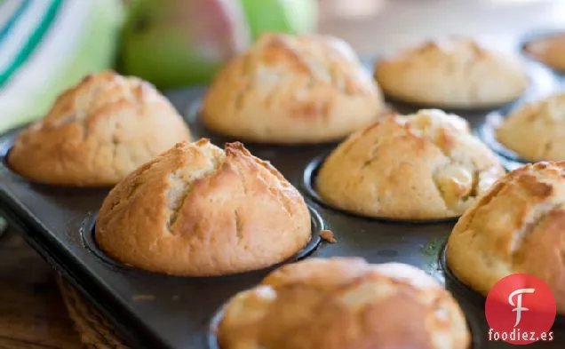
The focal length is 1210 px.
> Tell me the actual length of the baked good at column 203, row 213. Roughly is fine.
7 centimeters.
> how far away is the baked good at column 203, row 213 from the camera in this shot
Roughly is fine.
40 centimeters.
